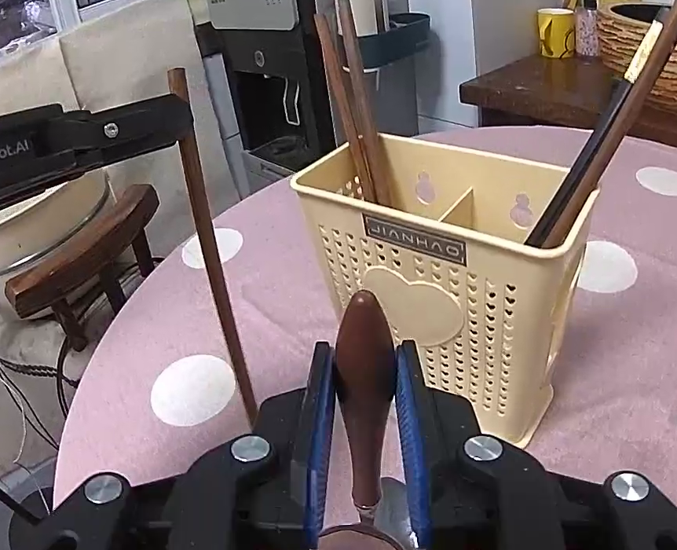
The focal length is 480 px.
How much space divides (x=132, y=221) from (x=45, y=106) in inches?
19.97

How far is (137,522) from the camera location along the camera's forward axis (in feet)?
0.216

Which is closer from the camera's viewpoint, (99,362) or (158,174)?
(99,362)

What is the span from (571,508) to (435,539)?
2.3 cm

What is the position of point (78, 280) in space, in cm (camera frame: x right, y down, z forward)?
(-31.0, 1.2, 51.9)

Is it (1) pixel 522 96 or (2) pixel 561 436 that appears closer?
(2) pixel 561 436

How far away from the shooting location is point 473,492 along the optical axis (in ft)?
0.237

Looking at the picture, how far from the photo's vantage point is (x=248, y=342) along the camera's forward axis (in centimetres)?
38.2

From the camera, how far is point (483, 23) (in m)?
0.816

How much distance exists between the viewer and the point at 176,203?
1.093 m

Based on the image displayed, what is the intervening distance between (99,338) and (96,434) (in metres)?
0.299

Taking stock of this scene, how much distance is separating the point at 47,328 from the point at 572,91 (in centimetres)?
92.2

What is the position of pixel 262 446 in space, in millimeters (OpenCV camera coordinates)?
(-13, 30, 81)

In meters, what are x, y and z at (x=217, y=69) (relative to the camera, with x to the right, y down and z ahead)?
(-0.285, -0.466, 1.016)

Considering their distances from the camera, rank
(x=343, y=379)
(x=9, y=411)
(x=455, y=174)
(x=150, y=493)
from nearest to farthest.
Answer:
(x=150, y=493), (x=343, y=379), (x=455, y=174), (x=9, y=411)

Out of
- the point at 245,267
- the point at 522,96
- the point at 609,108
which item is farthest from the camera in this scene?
the point at 522,96

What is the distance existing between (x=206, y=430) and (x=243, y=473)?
0.872 ft

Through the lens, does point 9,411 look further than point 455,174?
Yes

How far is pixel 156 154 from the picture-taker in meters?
1.010

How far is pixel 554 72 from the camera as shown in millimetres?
823

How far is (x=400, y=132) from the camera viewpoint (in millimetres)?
1026

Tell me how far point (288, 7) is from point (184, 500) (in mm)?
827

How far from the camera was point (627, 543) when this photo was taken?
0.051 metres
